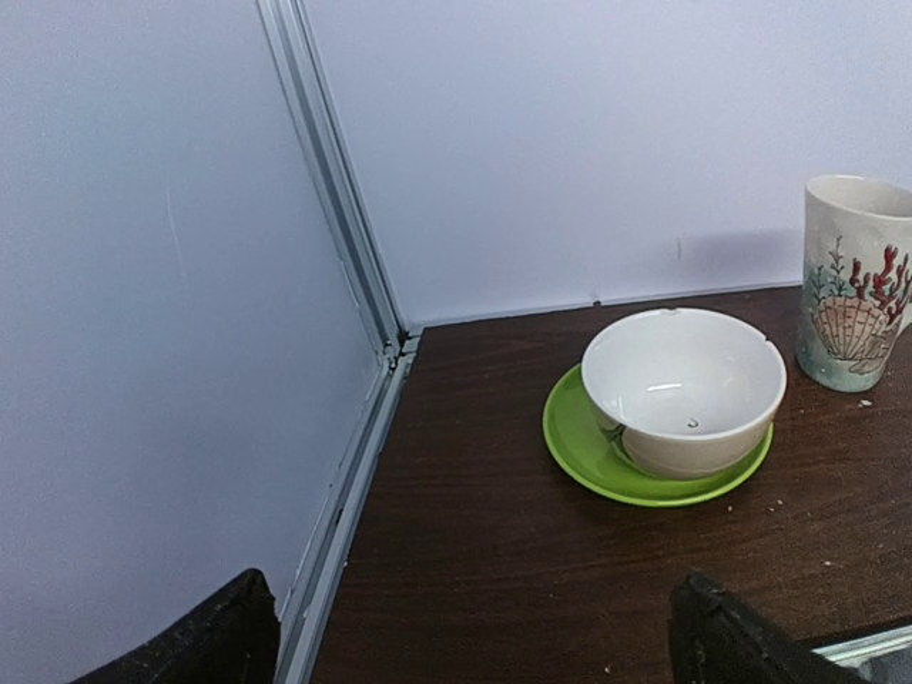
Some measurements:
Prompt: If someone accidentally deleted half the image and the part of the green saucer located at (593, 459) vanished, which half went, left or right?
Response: right

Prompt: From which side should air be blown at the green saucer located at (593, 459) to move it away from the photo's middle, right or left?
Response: left

